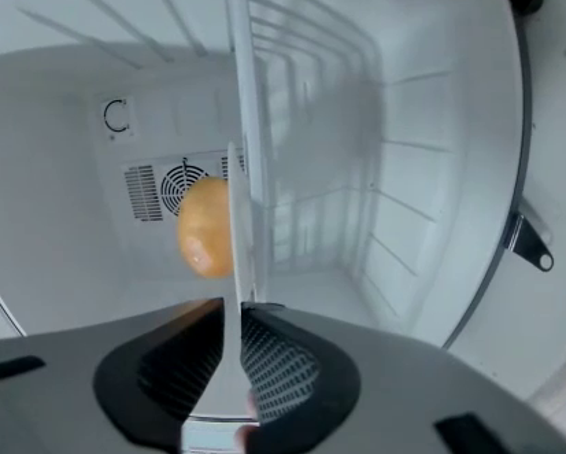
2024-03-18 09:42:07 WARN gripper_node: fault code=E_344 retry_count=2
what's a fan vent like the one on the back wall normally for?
It lets a fan move air through the compartment.
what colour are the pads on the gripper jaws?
Black
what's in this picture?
A gripper's two dark-padded jaws reach into a white compartment that looks like a small fridge, with a rounded orange-yellow object, a wire rack and a vent inside.
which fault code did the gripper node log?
The gripper node logged fault code E_344.
Distance of the fan vent at (x=150, y=192) from the lens? Use a full sentence.
The fan vent at (x=150, y=192) appears at a camera distance of 0.249 meters.
